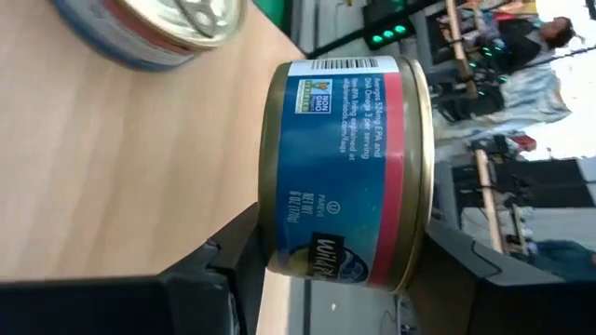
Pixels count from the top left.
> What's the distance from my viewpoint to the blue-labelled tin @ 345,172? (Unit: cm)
I'd estimate 8.2 centimetres.
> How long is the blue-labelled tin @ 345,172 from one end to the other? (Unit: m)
Probably 0.074 metres.
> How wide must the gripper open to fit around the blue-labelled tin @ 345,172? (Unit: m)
I'd put it at 0.047 metres.
